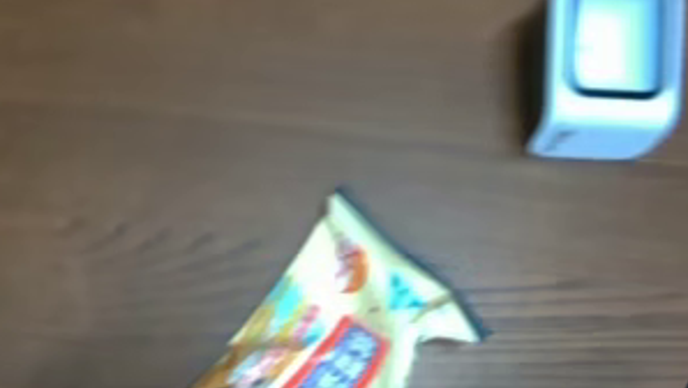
**Question:** What's the distance from my viewpoint to the surface at (439, 303) in centimetres? Digits only.
**Answer:** 49.6

**Question:** How far into the scene is the surface at (377, 153), counting from the camera in centimetres? Digits only.
**Answer:** 56.7

**Question:** Estimate the distance between the camera and the surface at (389, 15). Use centimetres. Digits only.
**Answer:** 60.3

**Question:** I'm trying to figure out if the surface at (238, 366) or the surface at (654, 359) is closer to the camera. Which?
**Answer:** surface at (238, 366)

